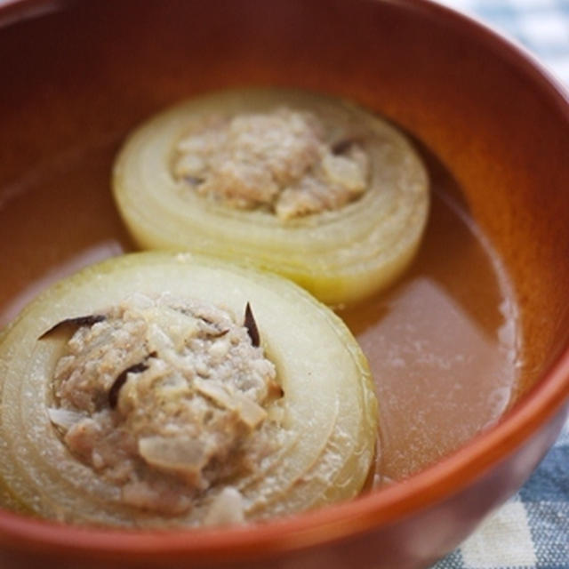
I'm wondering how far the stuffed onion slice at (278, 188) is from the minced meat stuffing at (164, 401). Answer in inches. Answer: around 3.0 inches
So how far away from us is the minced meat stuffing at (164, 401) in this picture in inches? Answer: around 10.1 inches
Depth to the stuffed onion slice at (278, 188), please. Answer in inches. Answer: around 12.3 inches
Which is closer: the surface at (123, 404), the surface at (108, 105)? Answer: the surface at (123, 404)
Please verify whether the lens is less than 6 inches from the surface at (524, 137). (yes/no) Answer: no
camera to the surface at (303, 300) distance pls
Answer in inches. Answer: around 11.4 inches
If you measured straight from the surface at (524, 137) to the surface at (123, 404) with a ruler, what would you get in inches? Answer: around 4.6 inches
